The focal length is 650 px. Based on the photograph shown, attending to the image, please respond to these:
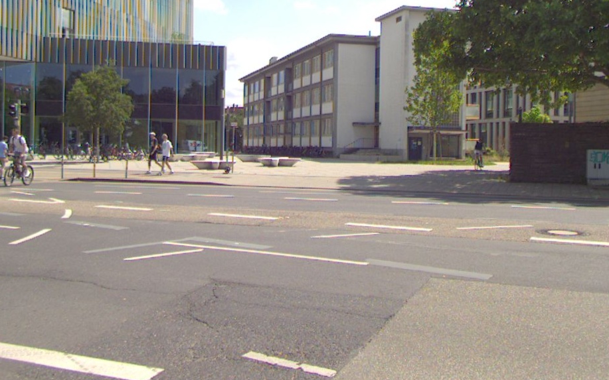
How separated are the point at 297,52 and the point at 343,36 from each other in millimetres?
11311

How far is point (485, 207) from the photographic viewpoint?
13814 mm

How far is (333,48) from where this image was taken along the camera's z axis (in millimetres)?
62008

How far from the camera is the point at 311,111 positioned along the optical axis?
2682 inches

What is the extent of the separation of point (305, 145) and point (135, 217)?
53689 mm

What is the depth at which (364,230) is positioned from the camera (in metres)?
9.96

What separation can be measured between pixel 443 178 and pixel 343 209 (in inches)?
556

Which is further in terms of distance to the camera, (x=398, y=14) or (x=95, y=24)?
(x=95, y=24)

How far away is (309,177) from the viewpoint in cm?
2603

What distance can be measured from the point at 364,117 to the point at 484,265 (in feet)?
178

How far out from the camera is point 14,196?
13.7 metres

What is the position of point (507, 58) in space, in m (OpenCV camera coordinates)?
(9.24, -5.83, 30.33)

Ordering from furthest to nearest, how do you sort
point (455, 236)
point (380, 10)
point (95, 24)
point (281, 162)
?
1. point (95, 24)
2. point (380, 10)
3. point (281, 162)
4. point (455, 236)

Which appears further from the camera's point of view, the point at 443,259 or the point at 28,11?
the point at 28,11

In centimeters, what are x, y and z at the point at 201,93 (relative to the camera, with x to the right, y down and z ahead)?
(-963, -870, 6001)

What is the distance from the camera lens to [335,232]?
9665mm

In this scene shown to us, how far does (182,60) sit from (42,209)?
4960cm

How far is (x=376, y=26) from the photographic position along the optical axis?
6123cm

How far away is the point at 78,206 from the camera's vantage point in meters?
12.3

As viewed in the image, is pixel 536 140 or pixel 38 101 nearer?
pixel 536 140

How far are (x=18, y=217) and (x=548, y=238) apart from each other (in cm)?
825

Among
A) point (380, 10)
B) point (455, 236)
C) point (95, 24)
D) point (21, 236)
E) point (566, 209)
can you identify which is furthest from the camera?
point (95, 24)

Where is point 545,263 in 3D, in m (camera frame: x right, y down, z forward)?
(2.80, 0.81, 7.92)
